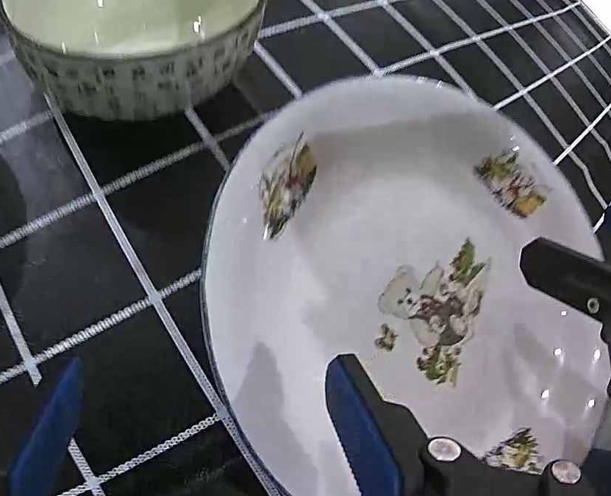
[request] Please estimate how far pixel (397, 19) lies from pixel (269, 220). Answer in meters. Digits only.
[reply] 0.170
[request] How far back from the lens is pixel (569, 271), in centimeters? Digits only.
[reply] 13.3
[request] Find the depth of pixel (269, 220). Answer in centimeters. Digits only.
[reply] 15.1
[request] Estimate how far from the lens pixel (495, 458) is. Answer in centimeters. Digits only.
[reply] 14.8
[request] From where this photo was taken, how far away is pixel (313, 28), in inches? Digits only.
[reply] 8.6
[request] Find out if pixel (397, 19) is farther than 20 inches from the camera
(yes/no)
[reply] No
